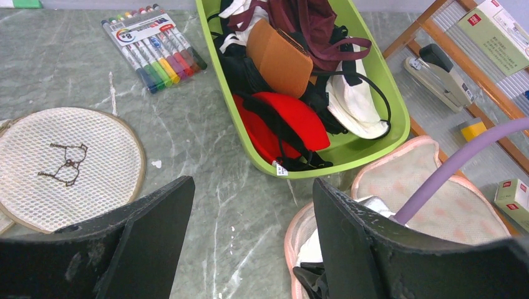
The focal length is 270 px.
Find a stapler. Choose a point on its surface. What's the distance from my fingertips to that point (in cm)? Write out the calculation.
Where the fingertips would meet: pixel (252, 182), depth ≈ 14.9 cm
Stapler: pixel (430, 68), depth ≈ 52.0 cm
Forward = object depth - fingertip depth = 52.0 - 14.9 = 37.1 cm
Right of the fingertips ≈ 33.2 cm
Down from the fingertips ≈ -18.0 cm
Straight-line distance = √(forward² + right² + down²) = √(37.1² + 33.2² + (-18.0)²) = 52.9 cm
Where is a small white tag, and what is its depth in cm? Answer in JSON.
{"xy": [281, 172], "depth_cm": 32.3}
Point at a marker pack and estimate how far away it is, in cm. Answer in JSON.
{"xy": [166, 61], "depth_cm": 40.9}
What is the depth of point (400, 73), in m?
0.561
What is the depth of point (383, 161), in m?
0.388
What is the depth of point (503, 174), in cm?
54.2
